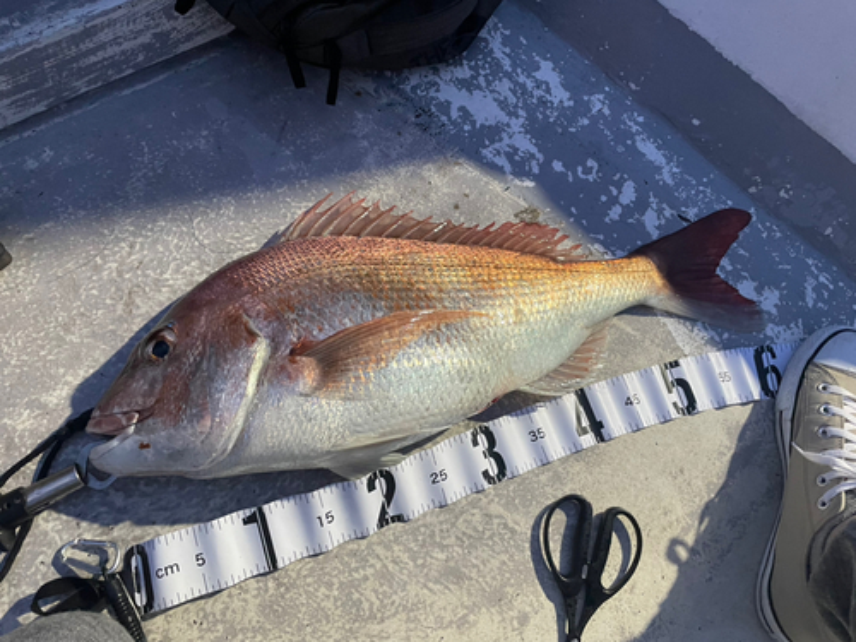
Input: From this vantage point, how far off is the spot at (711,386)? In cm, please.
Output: The camera depth at the spot at (711,386) is 67 centimeters.
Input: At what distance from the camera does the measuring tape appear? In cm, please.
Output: The range from the camera to the measuring tape is 60 centimeters.
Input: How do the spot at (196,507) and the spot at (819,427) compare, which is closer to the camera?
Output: In the depth comparison of the spot at (196,507) and the spot at (819,427), the closer one is the spot at (196,507).
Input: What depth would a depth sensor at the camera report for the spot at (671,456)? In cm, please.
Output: The spot at (671,456) lies at roughly 65 centimeters from the camera.
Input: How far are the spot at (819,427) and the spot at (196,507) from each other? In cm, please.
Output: The segment joining the spot at (819,427) and the spot at (196,507) has a length of 59 centimeters.
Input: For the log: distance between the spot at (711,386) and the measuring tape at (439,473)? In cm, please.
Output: The spot at (711,386) and the measuring tape at (439,473) are 29 centimeters apart.
